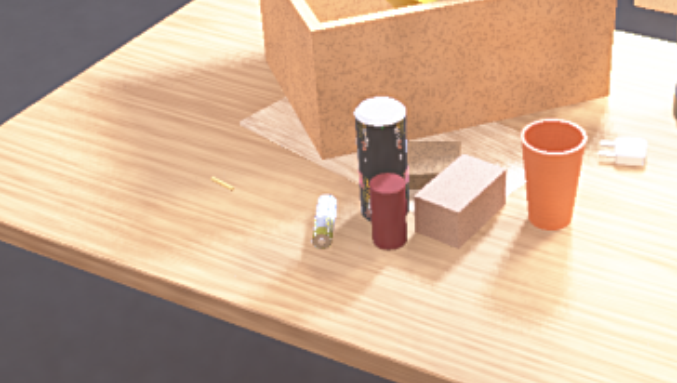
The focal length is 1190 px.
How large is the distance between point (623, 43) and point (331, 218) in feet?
1.82

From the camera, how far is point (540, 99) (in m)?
1.46

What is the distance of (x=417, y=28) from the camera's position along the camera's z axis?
134.9 cm

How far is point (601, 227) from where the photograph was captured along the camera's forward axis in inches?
49.83

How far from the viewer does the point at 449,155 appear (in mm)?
1360

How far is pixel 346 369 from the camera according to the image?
1987mm

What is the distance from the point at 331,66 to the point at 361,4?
0.909ft

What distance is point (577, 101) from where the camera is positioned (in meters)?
1.48

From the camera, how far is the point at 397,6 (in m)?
1.42

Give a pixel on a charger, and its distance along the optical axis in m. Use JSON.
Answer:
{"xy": [625, 151], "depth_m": 1.352}

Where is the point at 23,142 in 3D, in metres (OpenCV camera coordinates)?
(-0.377, -0.060, 1.482)

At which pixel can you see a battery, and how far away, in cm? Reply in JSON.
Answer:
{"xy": [324, 222], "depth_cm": 127.3}

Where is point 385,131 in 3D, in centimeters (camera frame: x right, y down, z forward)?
(4.9, -6.2, 122.2)

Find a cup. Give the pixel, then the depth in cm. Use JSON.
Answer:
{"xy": [551, 171], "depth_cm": 121.5}

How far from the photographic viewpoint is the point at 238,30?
5.554ft
